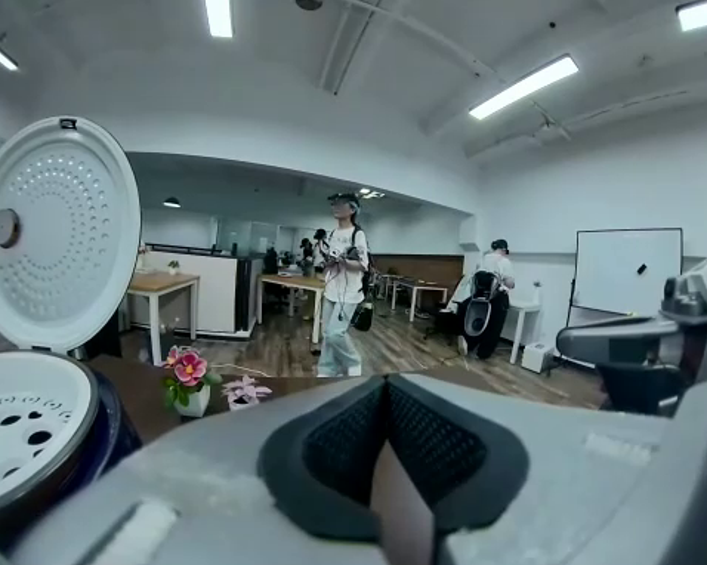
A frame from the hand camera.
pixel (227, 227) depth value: 5.12 m
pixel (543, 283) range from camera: 2.33 m
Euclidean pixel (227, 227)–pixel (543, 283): 6.43 m
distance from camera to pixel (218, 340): 2.43 m
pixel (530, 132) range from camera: 1.99 m
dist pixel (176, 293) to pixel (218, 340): 0.71 m
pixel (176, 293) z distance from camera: 2.21 m
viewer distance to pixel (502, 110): 1.98 m
